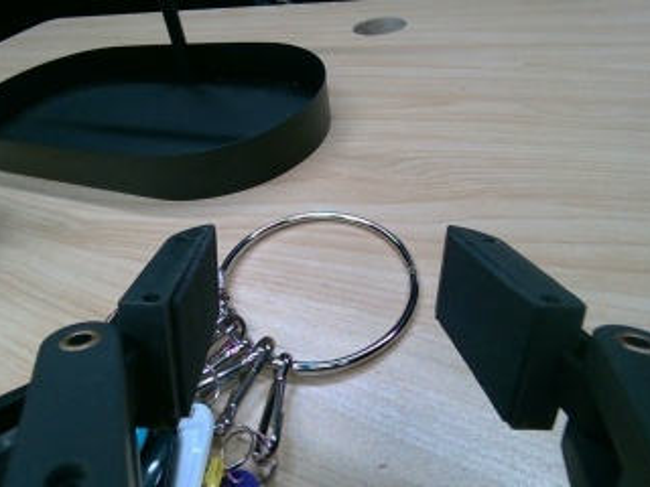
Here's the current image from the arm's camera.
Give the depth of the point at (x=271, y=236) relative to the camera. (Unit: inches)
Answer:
8.5
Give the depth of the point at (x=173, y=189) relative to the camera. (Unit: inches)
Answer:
9.6
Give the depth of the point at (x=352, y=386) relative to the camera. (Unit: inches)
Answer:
6.0
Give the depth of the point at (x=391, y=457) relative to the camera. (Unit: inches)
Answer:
5.3
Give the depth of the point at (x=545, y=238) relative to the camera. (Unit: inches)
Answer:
7.7
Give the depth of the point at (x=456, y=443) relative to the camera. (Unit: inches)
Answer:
5.4
